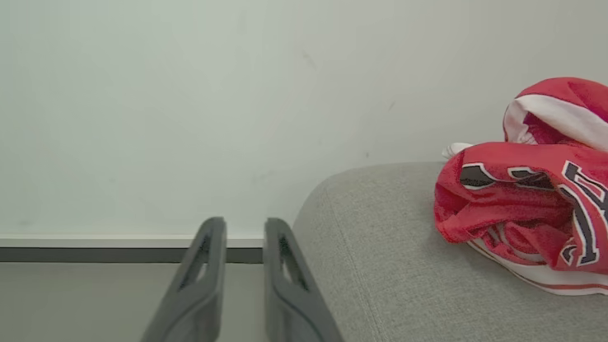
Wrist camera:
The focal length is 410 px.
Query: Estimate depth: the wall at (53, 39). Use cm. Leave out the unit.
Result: 62.1
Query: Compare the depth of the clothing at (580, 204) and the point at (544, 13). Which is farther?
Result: point at (544, 13)
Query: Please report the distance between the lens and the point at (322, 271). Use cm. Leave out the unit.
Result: 39.3
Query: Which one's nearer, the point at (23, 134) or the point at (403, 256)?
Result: point at (403, 256)
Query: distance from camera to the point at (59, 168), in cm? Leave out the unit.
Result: 71.2
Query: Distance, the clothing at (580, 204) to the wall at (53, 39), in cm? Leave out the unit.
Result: 71.7
